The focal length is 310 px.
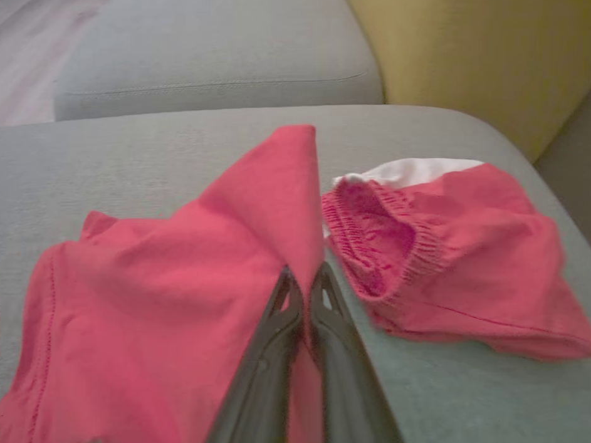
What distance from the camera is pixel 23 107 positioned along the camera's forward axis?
1.09 meters

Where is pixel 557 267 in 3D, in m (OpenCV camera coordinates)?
(0.164, 0.029, 0.184)

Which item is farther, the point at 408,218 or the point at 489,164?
the point at 489,164

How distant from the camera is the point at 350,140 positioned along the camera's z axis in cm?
32.9

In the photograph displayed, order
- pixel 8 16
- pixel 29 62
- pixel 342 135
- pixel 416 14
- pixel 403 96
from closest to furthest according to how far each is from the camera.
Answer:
pixel 342 135 → pixel 416 14 → pixel 403 96 → pixel 29 62 → pixel 8 16

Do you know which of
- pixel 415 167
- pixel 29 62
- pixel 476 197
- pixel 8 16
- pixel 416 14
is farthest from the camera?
pixel 8 16

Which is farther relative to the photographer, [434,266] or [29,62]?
[29,62]

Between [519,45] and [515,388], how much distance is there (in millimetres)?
436

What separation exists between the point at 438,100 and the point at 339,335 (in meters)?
0.50

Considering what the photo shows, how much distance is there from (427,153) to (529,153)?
38.3 centimetres

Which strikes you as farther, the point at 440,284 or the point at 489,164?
the point at 489,164

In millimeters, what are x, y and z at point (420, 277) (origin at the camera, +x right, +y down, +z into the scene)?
(71, 32, 171)

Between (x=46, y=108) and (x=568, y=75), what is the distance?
4.653 ft

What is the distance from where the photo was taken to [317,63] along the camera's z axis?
0.51 m

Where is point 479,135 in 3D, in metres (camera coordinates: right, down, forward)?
(0.218, -0.102, 0.364)

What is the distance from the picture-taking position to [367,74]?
52.4cm

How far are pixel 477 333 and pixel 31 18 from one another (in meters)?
2.36

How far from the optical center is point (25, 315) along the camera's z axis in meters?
0.18

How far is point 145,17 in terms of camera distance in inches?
22.58

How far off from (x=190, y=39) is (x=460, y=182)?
0.49 metres

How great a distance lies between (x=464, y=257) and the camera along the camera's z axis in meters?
0.18

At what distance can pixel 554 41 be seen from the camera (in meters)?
0.40

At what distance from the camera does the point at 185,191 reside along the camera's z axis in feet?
0.89
